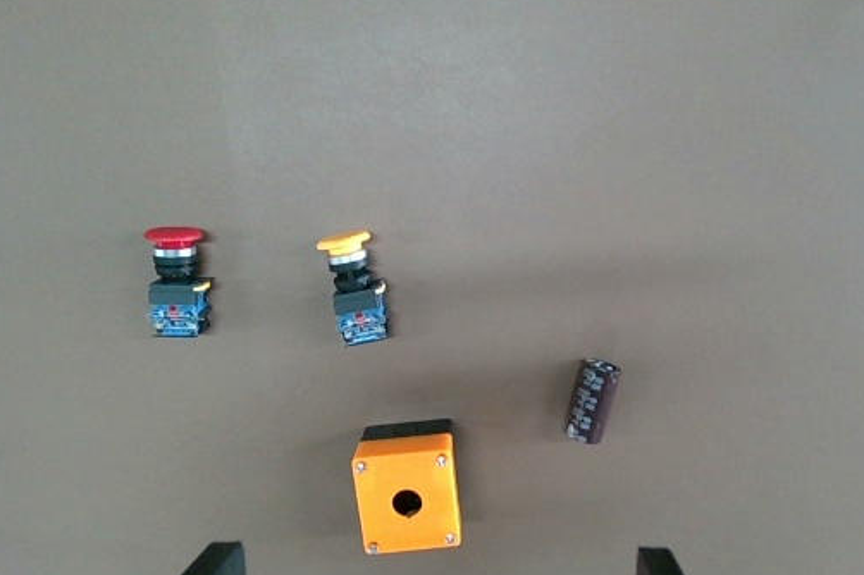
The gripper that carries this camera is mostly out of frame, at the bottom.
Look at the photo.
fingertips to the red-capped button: 395mm
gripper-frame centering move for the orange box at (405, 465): Left: 49mm / down: 81mm
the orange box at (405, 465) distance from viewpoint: 482mm
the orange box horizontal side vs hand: Left
